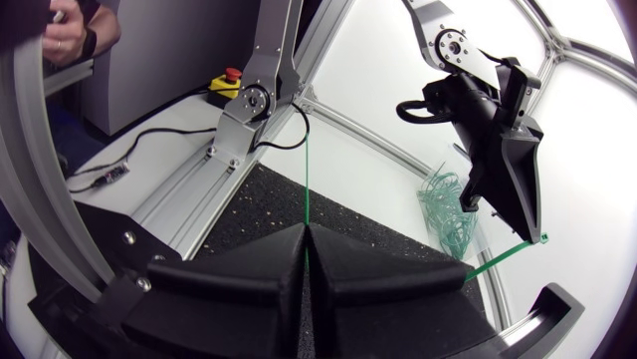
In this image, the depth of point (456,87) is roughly 19cm.
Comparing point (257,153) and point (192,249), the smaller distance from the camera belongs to point (192,249).
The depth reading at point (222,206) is 28cm.
